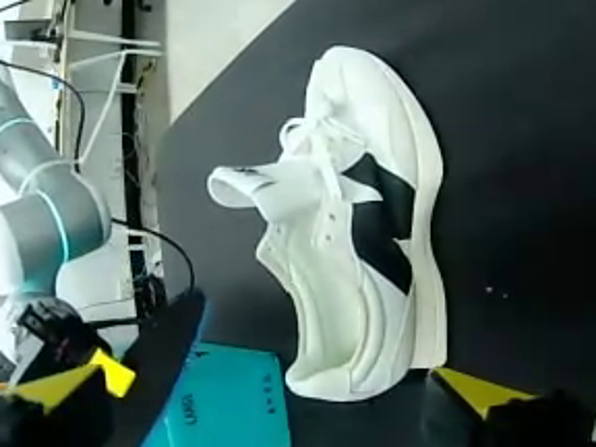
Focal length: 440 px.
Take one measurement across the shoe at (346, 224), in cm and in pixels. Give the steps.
Physical size ≈ 20.8 cm
Edges: (303, 116), (406, 372)
Size in the image = √((406 - 303)² + (372 - 116)²) = 276 px
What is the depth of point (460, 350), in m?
0.310
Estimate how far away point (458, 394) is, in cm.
8.5
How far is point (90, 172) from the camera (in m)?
3.297
